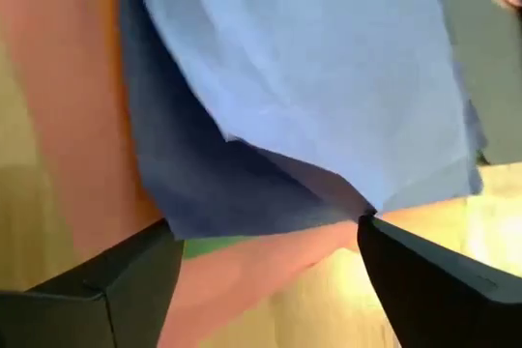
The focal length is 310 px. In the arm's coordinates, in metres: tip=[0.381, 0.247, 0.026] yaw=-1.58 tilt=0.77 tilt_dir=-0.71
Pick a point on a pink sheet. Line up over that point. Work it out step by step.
Pink sheet: pixel (57, 32)
Where the gripper would land: (231, 230)
Error right in the picture ≈ -0.072 m
Error up in the picture ≈ 0.068 m
Picture right, in the arm's axes = (cos(yaw), sin(yaw)) = (cos(-1.58), sin(-1.58)) = (-0.009, -1.000)
Picture up, in the arm's axes = (-sin(yaw), cos(yaw)) = (1.000, -0.009)
Move = error right * picture right + error up * picture up = -0.072 * (-0.009, -1.000) + 0.068 * (1.000, -0.009) = (0.069, 0.071) m
Goal = tip + move = (0.381, 0.247) + (0.069, 0.071) = (0.450, 0.318) m
Distance to move = sqrt(0.069^2 + 0.071^2) = 0.099 m
Already lined up (within 0.02 m)? 0.099 >= 0.02, so no
